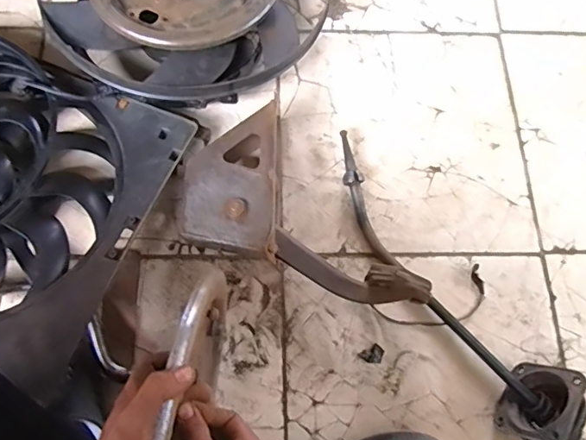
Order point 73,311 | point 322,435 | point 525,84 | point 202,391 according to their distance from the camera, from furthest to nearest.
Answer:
point 525,84, point 322,435, point 73,311, point 202,391

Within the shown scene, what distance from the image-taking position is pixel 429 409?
0.714 metres

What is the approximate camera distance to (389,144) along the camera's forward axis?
31.76 inches

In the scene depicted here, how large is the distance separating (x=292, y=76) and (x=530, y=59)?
16.18 inches

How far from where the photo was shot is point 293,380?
703mm

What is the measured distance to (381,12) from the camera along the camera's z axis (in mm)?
863

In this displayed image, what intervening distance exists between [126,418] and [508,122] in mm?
723

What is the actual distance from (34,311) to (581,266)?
2.522ft

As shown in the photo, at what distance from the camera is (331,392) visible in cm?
70.4

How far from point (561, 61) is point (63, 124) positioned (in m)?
0.836

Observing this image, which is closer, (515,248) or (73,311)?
(73,311)

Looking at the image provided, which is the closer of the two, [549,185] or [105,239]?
[105,239]

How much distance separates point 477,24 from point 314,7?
29.0cm

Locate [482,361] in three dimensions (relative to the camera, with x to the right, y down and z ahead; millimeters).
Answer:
(267, 199, 730)

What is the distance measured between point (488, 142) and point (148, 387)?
0.658 m

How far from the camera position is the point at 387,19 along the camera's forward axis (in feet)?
2.824

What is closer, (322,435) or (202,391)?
(202,391)

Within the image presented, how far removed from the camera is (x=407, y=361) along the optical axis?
0.723 metres

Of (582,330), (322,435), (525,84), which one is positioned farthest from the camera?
(525,84)

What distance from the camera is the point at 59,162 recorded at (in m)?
0.744

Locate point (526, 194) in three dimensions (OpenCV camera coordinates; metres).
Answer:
(0.369, -0.042, 0.797)

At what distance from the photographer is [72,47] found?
0.697 meters

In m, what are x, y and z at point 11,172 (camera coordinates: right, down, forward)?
(-0.386, -0.066, 0.663)
